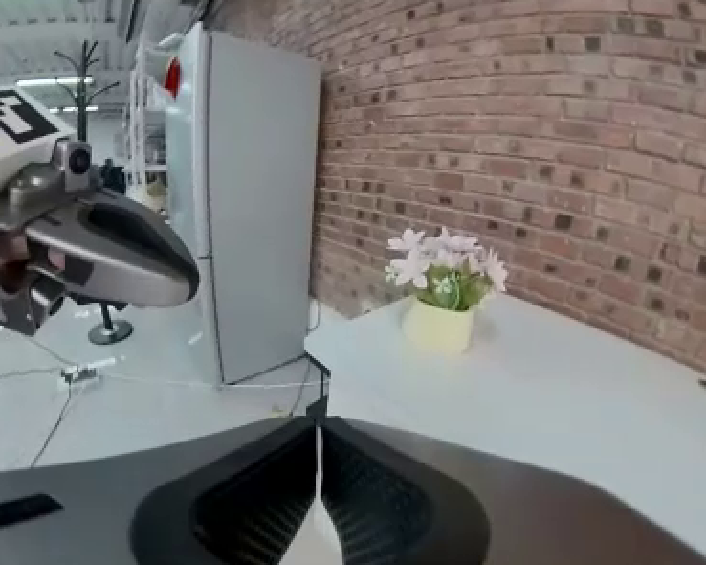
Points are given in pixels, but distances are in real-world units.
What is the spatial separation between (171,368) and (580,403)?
5.593ft

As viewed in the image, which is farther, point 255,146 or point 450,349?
point 255,146

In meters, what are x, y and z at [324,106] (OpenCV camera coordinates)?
(-0.125, -0.846, 1.258)

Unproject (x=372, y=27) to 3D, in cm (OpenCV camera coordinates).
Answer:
(10.2, -103.9, 96.1)

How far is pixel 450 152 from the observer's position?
0.894 metres

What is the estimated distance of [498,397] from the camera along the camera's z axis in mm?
419

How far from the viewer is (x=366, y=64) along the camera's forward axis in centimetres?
103.1

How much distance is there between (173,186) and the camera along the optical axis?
1155 millimetres

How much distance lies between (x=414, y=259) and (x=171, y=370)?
4.900 ft

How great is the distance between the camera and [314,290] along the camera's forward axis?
5.211 feet

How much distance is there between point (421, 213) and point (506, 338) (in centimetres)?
57.6

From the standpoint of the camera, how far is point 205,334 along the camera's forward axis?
1.189 meters

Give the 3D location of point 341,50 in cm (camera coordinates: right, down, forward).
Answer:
(-3.0, -104.3, 109.8)

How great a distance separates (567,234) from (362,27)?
1.120 metres

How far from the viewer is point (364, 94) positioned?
1082 millimetres

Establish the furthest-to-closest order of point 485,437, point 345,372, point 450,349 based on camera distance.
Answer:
point 450,349 > point 345,372 > point 485,437

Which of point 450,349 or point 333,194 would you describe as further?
point 333,194

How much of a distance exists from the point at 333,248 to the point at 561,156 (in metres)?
1.005

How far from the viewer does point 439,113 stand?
34.94 inches

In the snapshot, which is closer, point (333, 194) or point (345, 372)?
point (345, 372)

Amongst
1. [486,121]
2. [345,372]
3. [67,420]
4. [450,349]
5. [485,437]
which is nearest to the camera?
[485,437]

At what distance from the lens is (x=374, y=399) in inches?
15.62

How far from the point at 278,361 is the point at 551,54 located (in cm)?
171.2
